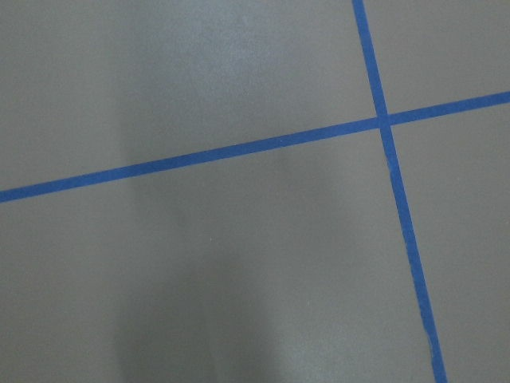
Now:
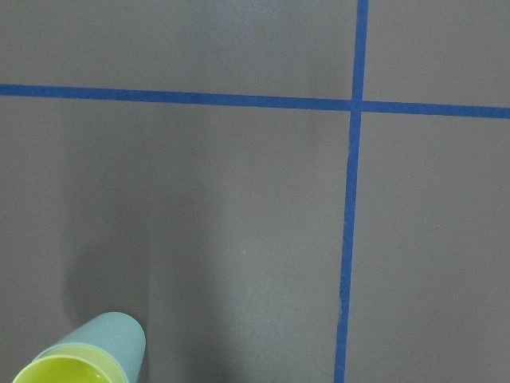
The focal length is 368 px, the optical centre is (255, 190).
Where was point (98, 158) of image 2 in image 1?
[134, 237]
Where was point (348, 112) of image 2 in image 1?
[377, 130]
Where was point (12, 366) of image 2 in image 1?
out of view
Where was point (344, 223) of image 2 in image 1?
[406, 244]
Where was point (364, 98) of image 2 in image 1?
[389, 112]
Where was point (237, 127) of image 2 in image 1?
[269, 171]
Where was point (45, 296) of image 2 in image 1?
out of view
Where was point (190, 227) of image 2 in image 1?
[243, 287]
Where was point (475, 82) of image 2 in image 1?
[496, 70]
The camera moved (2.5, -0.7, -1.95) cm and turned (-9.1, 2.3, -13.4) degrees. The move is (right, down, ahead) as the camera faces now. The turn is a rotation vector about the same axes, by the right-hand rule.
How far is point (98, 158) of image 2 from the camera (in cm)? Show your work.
Match in image 1: (134, 237)
Lens distortion: small
Corrected for the turn = (134, 237) rotated by (9.1, -2.3, 13.4) degrees = (117, 148)
Shift in x = 117 - 98 = 19 px
Pixels from centre = 117 - 255 = -138 px
Depth = (focal length × move right - pixels from centre × move ahead) / shift = (368 × 2.5 - (-138) × (-1.95)) / 19 = (920 - 269.1) / 19 = 650.9 / 19 = 34.3 cm
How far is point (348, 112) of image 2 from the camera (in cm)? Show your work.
Match in image 1: (377, 130)
Lens distortion: small
Corrected for the turn = (377, 130) rotated by (9.1, -2.3, 13.4) degrees = (382, 99)
Shift in x = 382 - 348 = 34 px
Pixels from centre = 382 - 255 = 127 px
Depth = (focal length × move right - pixels from centre × move ahead) / shift = (368 × 2.5 - 127 × (-1.95)) / 34 = (920 - (-247.65)) / 34 = 1167.65 / 34 = 34.3 cm
